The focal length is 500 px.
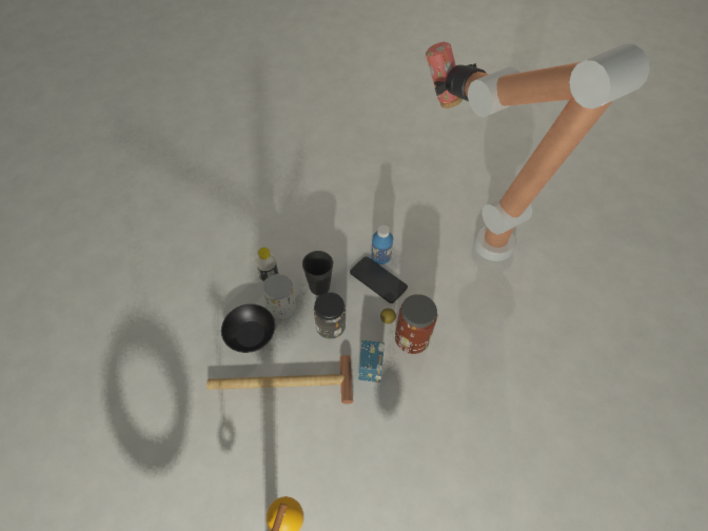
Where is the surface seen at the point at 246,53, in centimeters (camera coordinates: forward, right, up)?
(192.0, -41.9, 82.1)

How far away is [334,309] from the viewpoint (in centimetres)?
116.9

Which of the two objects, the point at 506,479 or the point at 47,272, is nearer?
the point at 506,479

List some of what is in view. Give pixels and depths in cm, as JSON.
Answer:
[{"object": "jar", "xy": [330, 315], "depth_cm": 115.9}, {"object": "box", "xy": [371, 360], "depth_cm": 113.7}, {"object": "hammer", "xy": [293, 380], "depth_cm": 116.0}, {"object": "phone", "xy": [378, 279], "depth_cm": 133.8}]

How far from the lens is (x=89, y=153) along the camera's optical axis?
1609 millimetres

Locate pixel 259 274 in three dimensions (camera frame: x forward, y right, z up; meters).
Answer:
(1.307, -0.249, -0.024)

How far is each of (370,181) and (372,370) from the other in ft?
2.12

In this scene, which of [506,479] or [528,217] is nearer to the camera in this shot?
[506,479]

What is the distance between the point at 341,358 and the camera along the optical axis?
3.917ft

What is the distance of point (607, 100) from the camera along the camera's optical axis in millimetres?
862

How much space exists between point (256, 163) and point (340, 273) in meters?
0.50

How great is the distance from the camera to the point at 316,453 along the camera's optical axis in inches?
43.08

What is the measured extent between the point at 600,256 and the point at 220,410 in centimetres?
106.8

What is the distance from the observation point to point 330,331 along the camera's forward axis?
3.962 ft

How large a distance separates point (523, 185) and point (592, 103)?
287mm

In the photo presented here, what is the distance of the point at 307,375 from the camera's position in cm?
117.1

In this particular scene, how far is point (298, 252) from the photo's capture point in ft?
4.58
